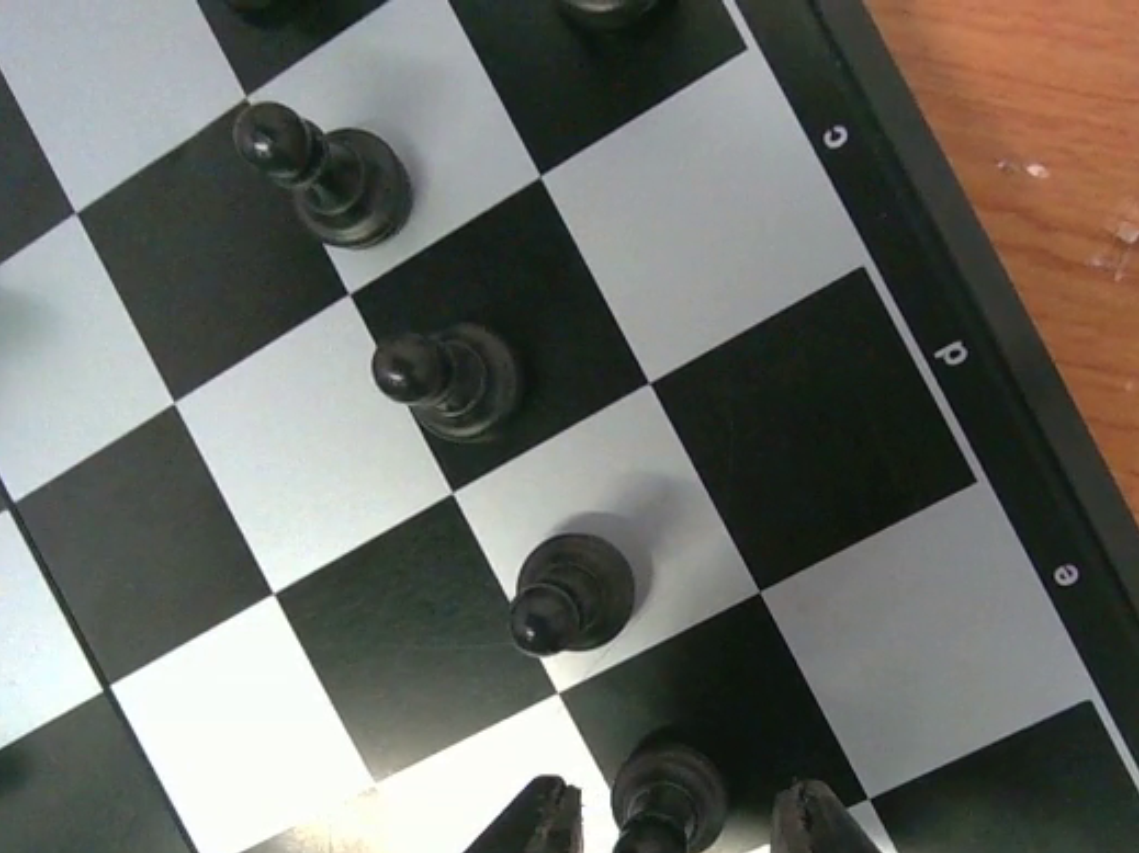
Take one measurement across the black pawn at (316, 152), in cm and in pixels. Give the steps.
Actual size ≈ 2.2 cm
Opposite edges: (271, 103), (392, 236)
Size in the image = √((392 − 271)² + (236 − 103)²) = 180 px
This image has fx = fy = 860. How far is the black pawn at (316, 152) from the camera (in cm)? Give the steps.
Distance = focal length × actual size ÷ size in the image = 860 × 2.2 ÷ 180 = 10.5 cm
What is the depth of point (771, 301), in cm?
11.2
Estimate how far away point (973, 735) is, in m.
0.11
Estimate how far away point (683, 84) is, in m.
0.11
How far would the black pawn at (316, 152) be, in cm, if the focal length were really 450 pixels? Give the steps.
Distance = focal length × actual size ÷ size in the image = 450 × 2.2 ÷ 180 = 5.5 cm
